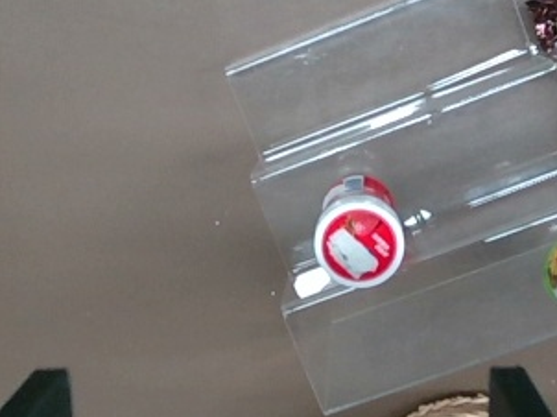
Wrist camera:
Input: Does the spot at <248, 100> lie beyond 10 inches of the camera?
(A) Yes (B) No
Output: A
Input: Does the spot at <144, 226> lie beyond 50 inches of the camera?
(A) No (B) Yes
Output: A
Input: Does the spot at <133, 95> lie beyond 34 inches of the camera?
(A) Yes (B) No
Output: B
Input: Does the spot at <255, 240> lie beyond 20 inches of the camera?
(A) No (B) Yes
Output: B
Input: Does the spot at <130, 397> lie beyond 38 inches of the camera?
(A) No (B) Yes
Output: A
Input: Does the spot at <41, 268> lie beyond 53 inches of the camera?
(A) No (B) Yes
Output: A
